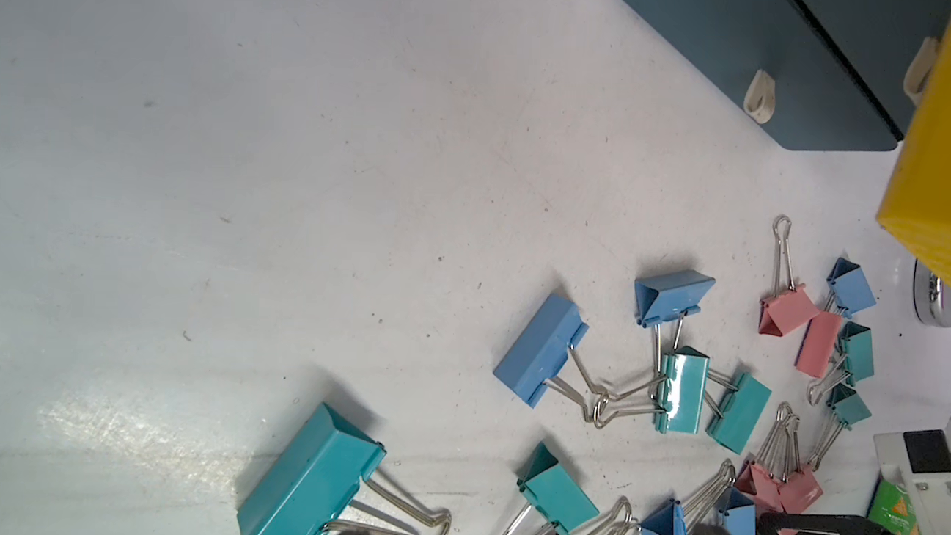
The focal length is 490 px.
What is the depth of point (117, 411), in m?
0.17
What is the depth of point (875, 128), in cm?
27.3
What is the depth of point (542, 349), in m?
0.25
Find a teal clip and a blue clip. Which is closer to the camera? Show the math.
Teal clip: pixel (549, 489), depth: about 27.1 cm
Blue clip: pixel (534, 358), depth: about 24.6 cm
Compare the depths: 24.6 < 27.1
Closer: blue clip
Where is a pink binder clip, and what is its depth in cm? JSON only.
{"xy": [789, 309], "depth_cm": 38.0}
